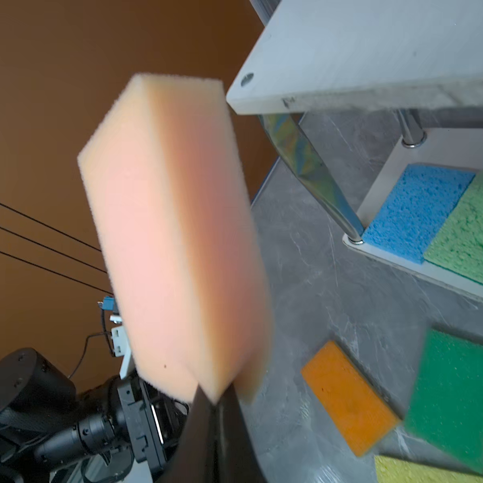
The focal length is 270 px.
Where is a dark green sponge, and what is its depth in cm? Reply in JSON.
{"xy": [448, 418], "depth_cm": 29.7}
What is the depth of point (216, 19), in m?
0.568
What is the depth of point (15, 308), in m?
0.520
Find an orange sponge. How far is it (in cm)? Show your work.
Pixel: (365, 420)
Edge pixels: (328, 413), (365, 381)
Span in the image = √((365 - 328)² + (413 - 381)²) = 49 px
Real span ≈ 6.5 cm
Depth = focal length · real span / span in the image = 270 · 6.5 / 49 = 35.8 cm
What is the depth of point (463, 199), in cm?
31.7
